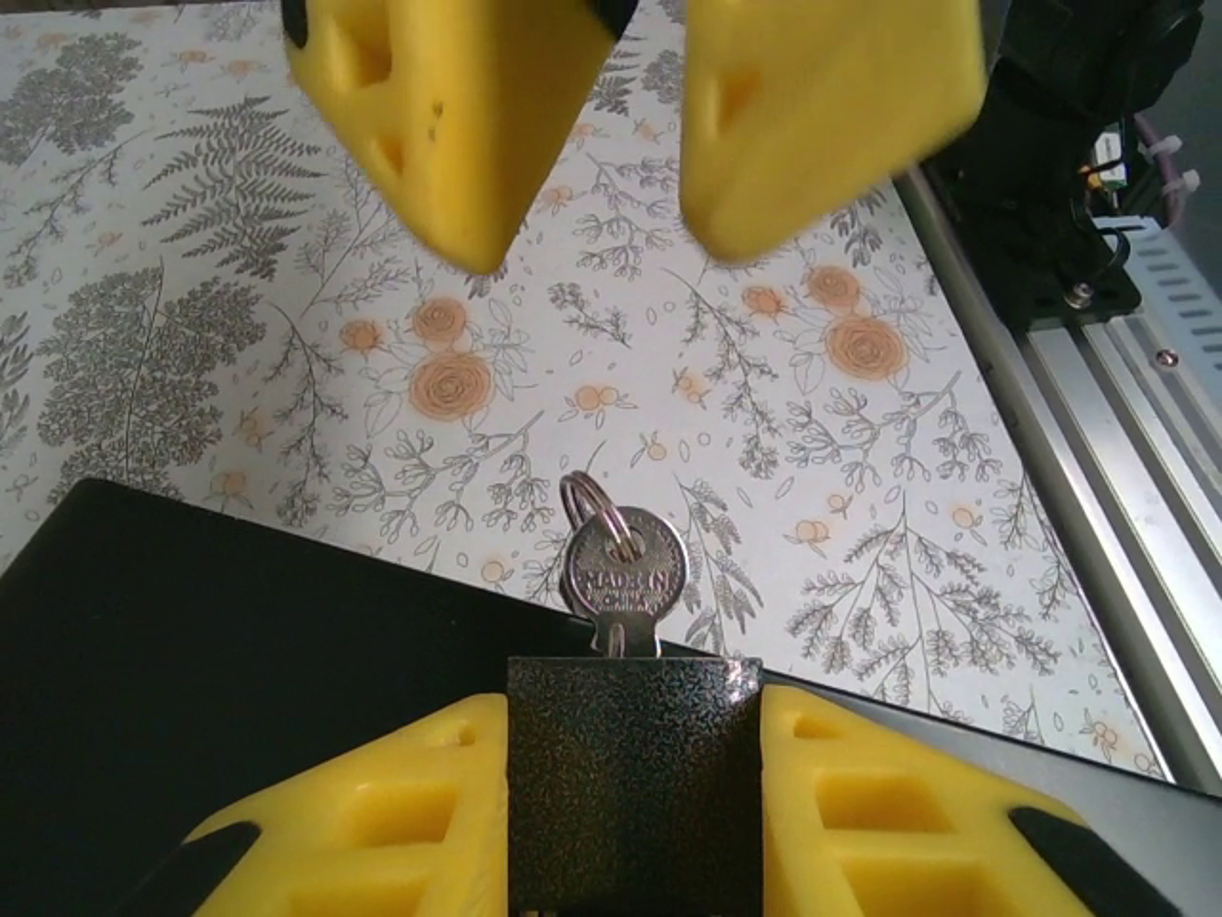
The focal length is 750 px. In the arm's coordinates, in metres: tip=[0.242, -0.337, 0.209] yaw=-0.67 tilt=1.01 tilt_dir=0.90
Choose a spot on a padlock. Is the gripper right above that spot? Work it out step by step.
Padlock: pixel (631, 784)
Going straight down, the gripper lands at: (631, 732)
Gap right in the image ~ 0.000 m
Gap up in the image ~ -0.008 m
Image right, in the arm's axes = (cos(yaw), sin(yaw)) = (cos(-0.67), sin(-0.67)) = (0.784, -0.621)
Image up, in the arm's axes = (-sin(yaw), cos(yaw)) = (0.621, 0.784)
Move = gap right * image right + gap up * image up = 0.000 * (0.784, -0.621) + (-0.008) * (0.621, 0.784) = (-0.005, -0.006) m
New position = tip + move = (0.242, -0.337) + (-0.005, -0.006) = (0.237, -0.343) m
Distance to move = sqrt((-0.005)**2 + (-0.006)**2) = 0.008 m
Lined up (within 0.02 m)? 0.008 < 0.02, so yes
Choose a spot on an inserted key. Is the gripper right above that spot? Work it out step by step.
Inserted key: pixel (623, 568)
Going straight down, the gripper lands at: (631, 732)
Gap right in the image ~ -0.001 m
Gap up in the image ~ 0.019 m
Image right, in the arm's axes = (cos(yaw), sin(yaw)) = (cos(-0.67), sin(-0.67)) = (0.784, -0.621)
Image up, in the arm's axes = (-sin(yaw), cos(yaw)) = (0.621, 0.784)
Move = gap right * image right + gap up * image up = -0.001 * (0.784, -0.621) + 0.019 * (0.621, 0.784) = (0.011, 0.016) m
New position = tip + move = (0.242, -0.337) + (0.011, 0.016) = (0.253, -0.321) m
Distance to move = sqrt(0.011**2 + 0.016**2) = 0.019 m
Lined up (within 0.02 m)? 0.019 < 0.02, so yes
